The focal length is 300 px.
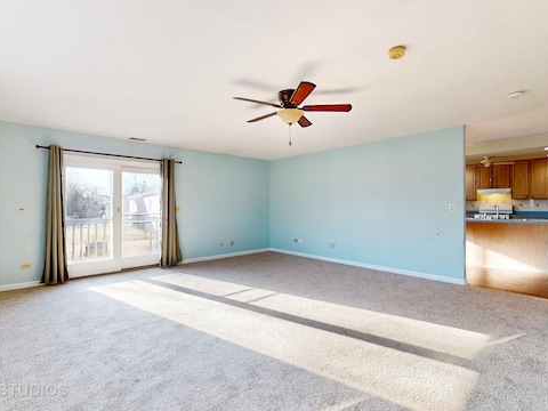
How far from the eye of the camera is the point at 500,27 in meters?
2.10

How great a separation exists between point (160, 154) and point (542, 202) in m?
8.77

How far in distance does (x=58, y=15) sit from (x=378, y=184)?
16.8ft

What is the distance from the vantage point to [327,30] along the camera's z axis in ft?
6.89

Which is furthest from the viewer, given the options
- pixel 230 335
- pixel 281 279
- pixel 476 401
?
pixel 281 279

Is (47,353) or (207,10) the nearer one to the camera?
(207,10)

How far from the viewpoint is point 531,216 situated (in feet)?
23.7

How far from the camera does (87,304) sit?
3.68 m

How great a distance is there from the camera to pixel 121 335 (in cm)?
283

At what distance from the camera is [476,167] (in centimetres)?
761

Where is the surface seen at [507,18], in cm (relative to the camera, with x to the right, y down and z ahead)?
(157, -125, 200)

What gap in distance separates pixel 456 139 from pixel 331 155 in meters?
2.40

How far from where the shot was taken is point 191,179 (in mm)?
6403

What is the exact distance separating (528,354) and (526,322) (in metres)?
0.84

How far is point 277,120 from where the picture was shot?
13.8 ft

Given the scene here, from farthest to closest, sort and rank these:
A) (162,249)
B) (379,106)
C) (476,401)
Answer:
(162,249) → (379,106) → (476,401)

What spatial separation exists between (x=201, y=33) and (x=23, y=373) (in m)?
2.84

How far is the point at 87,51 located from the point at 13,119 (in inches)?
113

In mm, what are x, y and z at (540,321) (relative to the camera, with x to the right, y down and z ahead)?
(2790, 1213, 3132)

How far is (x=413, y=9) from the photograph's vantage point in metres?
1.89

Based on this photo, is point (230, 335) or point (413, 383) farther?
point (230, 335)

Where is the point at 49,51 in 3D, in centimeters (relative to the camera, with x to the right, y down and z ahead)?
(-182, -125, 237)
